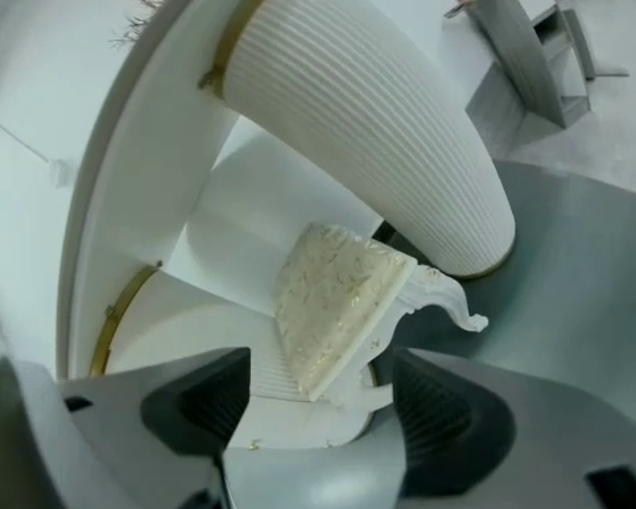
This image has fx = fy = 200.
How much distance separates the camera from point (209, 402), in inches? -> That's 2.3 in.
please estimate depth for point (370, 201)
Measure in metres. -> Roughly 0.373 m from the viewpoint.
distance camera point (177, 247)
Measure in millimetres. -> 641 mm from the camera.
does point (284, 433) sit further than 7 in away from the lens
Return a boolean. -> true
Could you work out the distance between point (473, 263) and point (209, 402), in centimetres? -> roughly 56.7 cm
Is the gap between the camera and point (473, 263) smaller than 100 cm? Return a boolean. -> true
